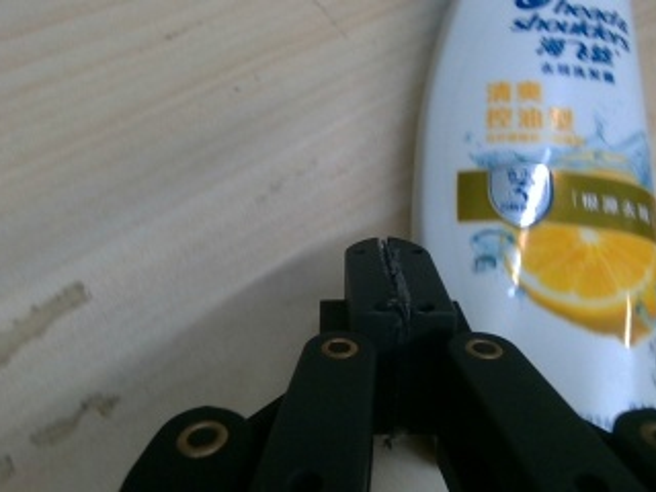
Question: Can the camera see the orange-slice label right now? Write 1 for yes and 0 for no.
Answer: 1

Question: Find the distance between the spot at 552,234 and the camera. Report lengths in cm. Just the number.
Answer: 11.4

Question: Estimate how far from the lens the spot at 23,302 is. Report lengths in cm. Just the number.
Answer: 11.0

